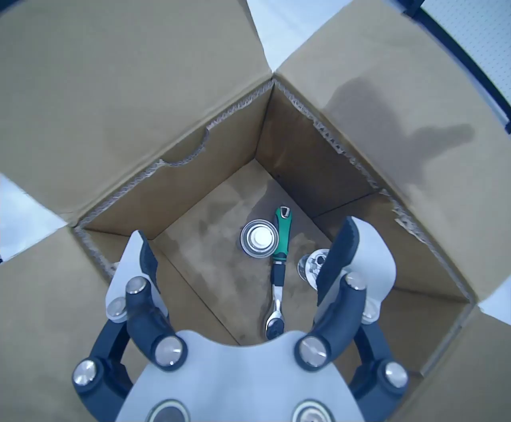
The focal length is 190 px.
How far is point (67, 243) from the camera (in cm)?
14.2
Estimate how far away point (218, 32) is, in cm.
14.4
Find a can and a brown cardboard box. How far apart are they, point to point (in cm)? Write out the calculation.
Can: at (260, 235), depth ≈ 28.7 cm
Brown cardboard box: at (151, 116), depth ≈ 14.5 cm
Offset in the image plane ≈ 14.2 cm
Depth offset = 28.7 - 14.5 = 14.2 cm
Straight-line distance = √(offset in the image plane² + depth offset²) = √(14.2² + 14.2²) = 20.1 cm
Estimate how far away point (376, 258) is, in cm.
8.0
